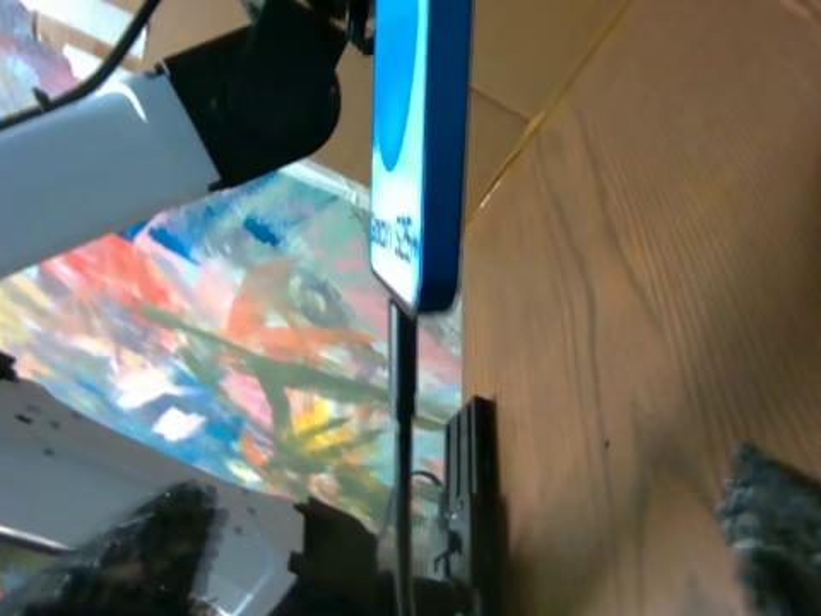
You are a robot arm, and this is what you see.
Input: How far is the phone at [423, 26] from where the picture was taken?
Output: about 83 mm
Input: Where does the phone at [423, 26] sit laterally compared with the fingertips?
Output: left: 3 mm
Input: up or down in the picture so the gripper points at the phone at [423, 26]
Output: up
